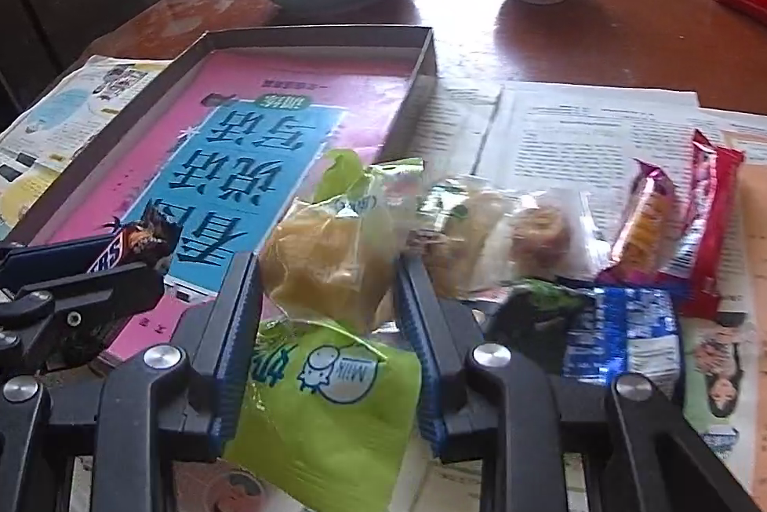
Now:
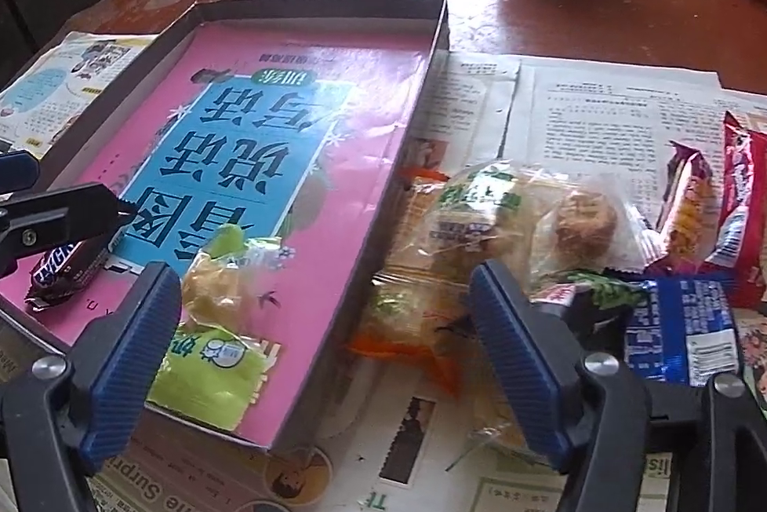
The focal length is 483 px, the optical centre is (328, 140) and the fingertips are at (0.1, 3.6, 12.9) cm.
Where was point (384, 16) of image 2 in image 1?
[376, 45]
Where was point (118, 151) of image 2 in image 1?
[131, 167]
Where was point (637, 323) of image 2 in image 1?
[580, 327]
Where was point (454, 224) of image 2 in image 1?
[406, 231]
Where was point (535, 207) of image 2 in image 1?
[481, 217]
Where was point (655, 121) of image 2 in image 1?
[626, 140]
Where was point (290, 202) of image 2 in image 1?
[279, 214]
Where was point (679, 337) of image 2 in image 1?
[620, 340]
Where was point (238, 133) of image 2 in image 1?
[239, 152]
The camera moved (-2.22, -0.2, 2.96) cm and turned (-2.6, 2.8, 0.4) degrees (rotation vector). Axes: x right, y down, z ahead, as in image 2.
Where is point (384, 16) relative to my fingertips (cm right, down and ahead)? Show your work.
Match in image 1: (376, 45)
Lens distortion: small
With the camera's turn undone = (376, 45) rotated by (2.6, -2.8, -0.4) degrees = (352, 22)
Parallax in x = 352 - 384 = -32 px
Pixels from centre = 352 - 328 = 24 px
Depth = (focal length · move right - pixels from centre · move ahead) / parallax = (483 · (-2.22) - 24 · 2.96) / (-32) = (-1072.26 - 71.04) / (-32) = -1143.3 / (-32) = 35.7 cm
Right of the camera ≈ 4.2 cm
Down from the camera ≈ -9.4 cm
Offset = (right, down, depth) - fingertips = (4.2, -9.4, 35.7) - (0.1, 3.6, 12.9) = (4.1, -13.0, 22.8) cm
Between the fingers? no
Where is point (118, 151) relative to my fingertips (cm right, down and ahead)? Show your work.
Match in image 1: (131, 167)
Lens distortion: too large to triangulate
Depth by eye ≈ 31.7 cm
Right of the camera ≈ -14.9 cm
Down from the camera ≈ 0.8 cm
Offset = (right, down, depth) - fingertips = (-14.9, 0.8, 31.7) - (0.1, 3.6, 12.9) = (-15.0, -2.8, 18.8) cm
Between the fingers? no
